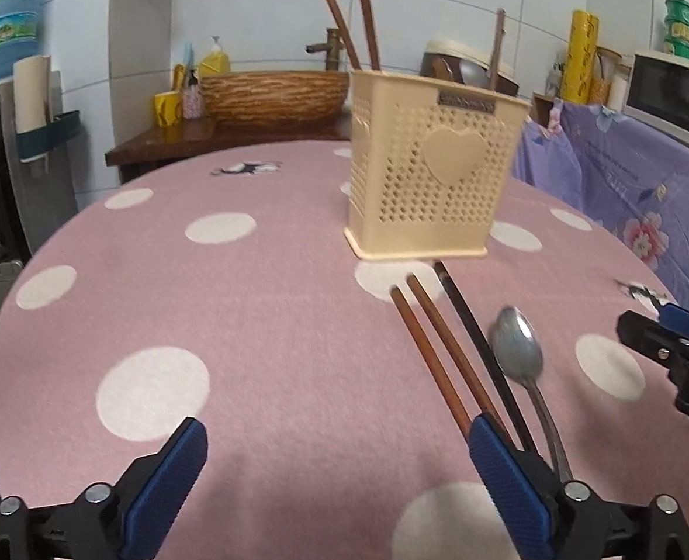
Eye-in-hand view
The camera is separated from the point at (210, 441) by 6.1 in.
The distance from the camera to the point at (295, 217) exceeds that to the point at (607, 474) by 9.0 in.
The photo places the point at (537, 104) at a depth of 42.7 in.
